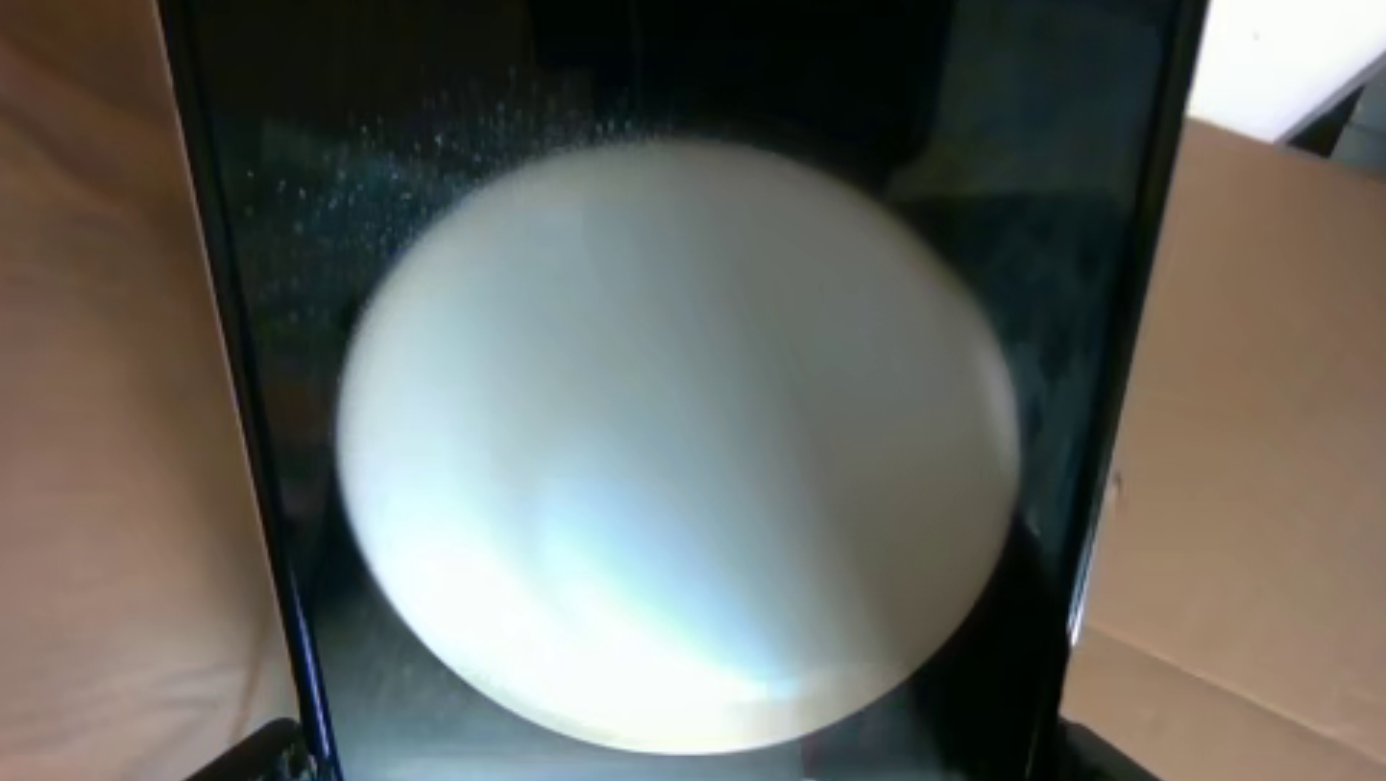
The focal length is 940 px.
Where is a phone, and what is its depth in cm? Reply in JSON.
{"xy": [946, 59], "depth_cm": 6.4}
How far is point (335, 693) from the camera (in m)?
0.087
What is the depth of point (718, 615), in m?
0.081
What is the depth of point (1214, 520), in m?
0.728
